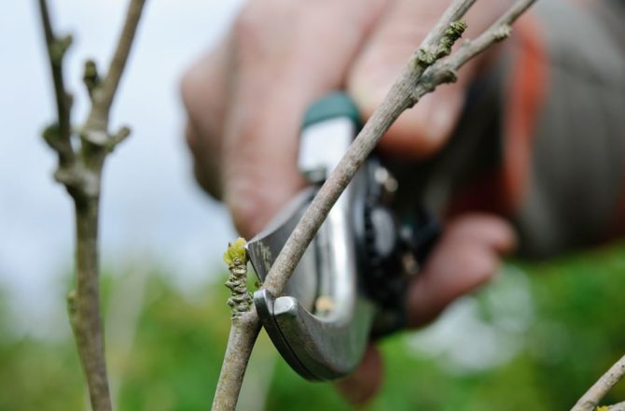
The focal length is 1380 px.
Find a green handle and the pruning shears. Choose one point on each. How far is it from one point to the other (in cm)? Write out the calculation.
Green handle: at (332, 109), depth ≈ 40.9 cm
Pruning shears: at (340, 255), depth ≈ 35.3 cm
Gap in the image plane ≈ 4.1 cm
Depth gap = 40.9 - 35.3 = 5.6 cm
Total distance = √(gap in the image plane² + depth gap²) = √(4.1² + 5.6²) = 6.9 cm
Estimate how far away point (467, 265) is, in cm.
54.2
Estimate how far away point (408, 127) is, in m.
0.42
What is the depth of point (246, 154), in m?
0.46
